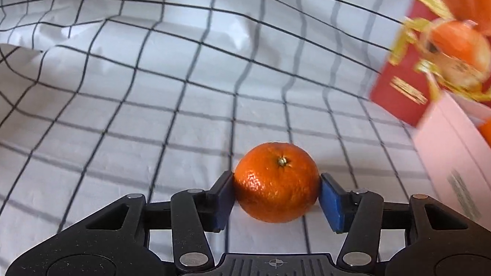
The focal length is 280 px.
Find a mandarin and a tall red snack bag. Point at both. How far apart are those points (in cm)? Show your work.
Mandarin: at (277, 182), depth ≈ 12.6 cm
Tall red snack bag: at (484, 32), depth ≈ 22.0 cm
Offset in the image plane ≈ 24.8 cm
Depth offset = 22.0 - 12.6 = 9.4 cm
Distance = √(offset in the image plane² + depth offset²) = √(24.8² + 9.4²) = 26.5 cm
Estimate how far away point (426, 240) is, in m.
0.06
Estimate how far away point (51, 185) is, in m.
0.12
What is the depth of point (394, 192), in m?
0.20
